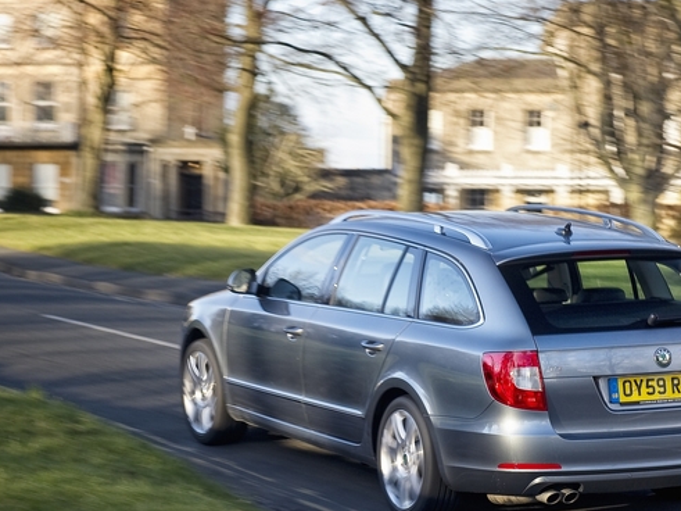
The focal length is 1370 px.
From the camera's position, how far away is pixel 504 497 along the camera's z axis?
815cm

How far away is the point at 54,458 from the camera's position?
7.73 m

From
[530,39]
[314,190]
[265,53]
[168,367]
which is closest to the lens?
[168,367]

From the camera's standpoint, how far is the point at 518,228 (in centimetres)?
795

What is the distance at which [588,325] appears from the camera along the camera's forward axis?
23.4ft

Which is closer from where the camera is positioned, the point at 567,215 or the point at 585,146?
the point at 567,215

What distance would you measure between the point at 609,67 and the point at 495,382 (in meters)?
20.2

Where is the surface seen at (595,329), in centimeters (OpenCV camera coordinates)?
(131, 38, 708)

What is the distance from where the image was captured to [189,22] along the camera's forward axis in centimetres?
3247

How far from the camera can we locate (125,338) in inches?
630

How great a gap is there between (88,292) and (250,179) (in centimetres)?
1927

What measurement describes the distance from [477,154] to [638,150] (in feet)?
141

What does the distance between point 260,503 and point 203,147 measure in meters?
57.9

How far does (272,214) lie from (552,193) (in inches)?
677

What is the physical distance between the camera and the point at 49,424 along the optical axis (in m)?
8.84

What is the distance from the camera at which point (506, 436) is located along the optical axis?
6.84 metres

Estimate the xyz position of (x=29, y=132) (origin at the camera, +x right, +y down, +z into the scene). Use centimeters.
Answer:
(-1486, -587, 6517)

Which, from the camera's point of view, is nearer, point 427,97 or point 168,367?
point 168,367

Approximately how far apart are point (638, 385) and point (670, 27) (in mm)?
18851

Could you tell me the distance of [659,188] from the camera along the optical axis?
84.8 feet

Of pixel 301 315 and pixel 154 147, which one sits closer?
pixel 301 315

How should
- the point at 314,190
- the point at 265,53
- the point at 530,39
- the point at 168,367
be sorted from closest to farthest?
the point at 168,367
the point at 530,39
the point at 265,53
the point at 314,190

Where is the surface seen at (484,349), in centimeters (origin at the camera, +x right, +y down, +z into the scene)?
(73, 47, 696)
